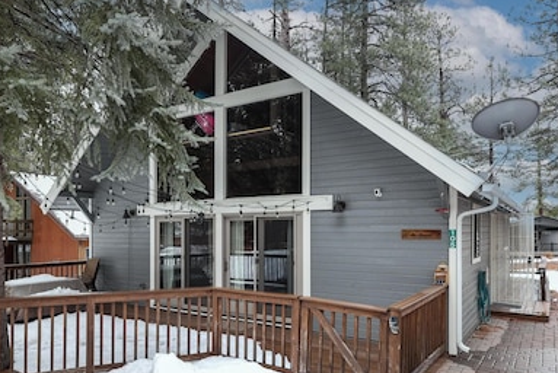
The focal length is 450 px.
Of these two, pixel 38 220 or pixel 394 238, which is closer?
pixel 394 238

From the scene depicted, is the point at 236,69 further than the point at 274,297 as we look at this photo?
Yes

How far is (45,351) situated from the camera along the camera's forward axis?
550cm

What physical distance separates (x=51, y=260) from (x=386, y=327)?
630 inches

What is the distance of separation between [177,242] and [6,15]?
479 cm

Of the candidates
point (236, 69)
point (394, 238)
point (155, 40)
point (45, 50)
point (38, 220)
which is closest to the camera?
point (155, 40)

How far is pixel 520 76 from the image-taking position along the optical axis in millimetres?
20570

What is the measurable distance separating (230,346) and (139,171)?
2411 mm

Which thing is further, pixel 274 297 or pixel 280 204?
pixel 280 204

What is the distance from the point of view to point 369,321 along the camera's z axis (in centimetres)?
419

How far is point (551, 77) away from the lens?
20425mm

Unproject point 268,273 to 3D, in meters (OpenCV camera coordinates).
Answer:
(-0.19, 1.47, 7.36)

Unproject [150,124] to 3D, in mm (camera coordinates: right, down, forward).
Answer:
(-1379, -648, 4720)

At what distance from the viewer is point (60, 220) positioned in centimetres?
1595

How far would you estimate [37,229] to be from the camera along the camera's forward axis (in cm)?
1721

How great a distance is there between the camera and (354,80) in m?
14.5

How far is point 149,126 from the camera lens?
470cm

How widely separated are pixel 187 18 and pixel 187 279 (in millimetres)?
4532

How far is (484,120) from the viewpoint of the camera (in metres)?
6.33

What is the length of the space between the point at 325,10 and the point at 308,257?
33.5ft

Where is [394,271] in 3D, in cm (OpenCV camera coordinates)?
(161, 123, 642)

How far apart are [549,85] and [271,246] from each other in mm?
17980

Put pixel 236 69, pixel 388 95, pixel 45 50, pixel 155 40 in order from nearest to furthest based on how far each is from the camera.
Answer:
pixel 155 40 → pixel 45 50 → pixel 236 69 → pixel 388 95
